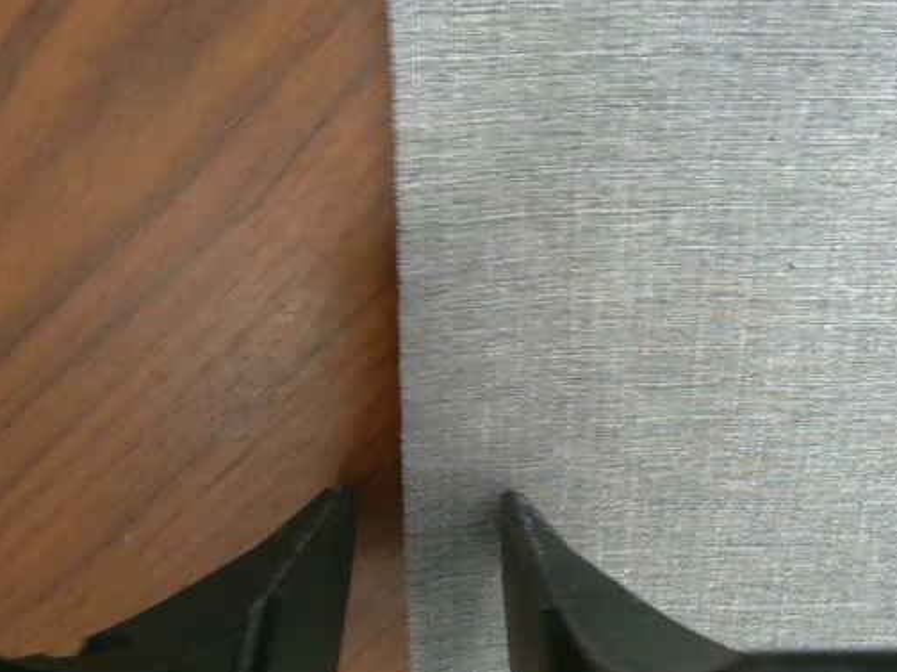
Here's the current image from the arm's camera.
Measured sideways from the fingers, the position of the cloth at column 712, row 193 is 5.6 centimeters to the right.
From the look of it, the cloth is 13.3 centimeters from the camera.
